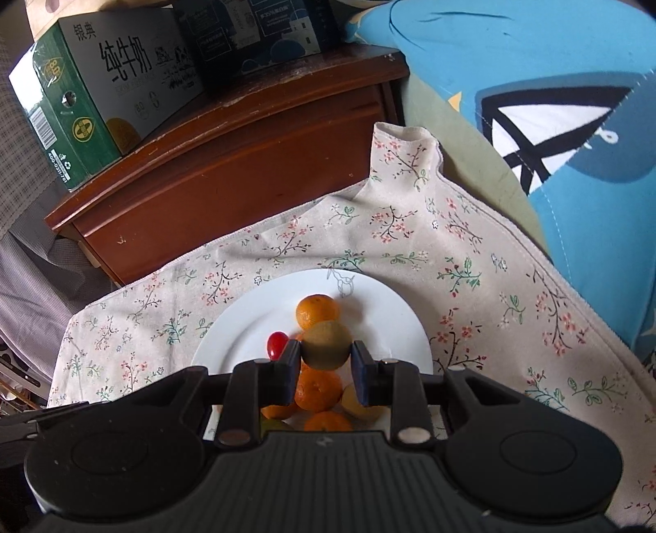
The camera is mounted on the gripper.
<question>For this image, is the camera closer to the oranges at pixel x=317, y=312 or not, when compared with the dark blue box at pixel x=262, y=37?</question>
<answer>Yes.</answer>
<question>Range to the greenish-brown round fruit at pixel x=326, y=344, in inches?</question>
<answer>5.5 in.</answer>
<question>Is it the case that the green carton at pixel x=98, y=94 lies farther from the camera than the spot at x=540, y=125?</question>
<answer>Yes.</answer>
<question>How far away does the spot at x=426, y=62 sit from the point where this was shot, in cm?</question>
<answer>19.4 cm.</answer>
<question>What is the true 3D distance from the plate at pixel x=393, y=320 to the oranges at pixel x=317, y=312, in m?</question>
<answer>0.059 m.</answer>
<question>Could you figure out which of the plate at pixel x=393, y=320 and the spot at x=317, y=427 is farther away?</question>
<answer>The plate at pixel x=393, y=320.</answer>
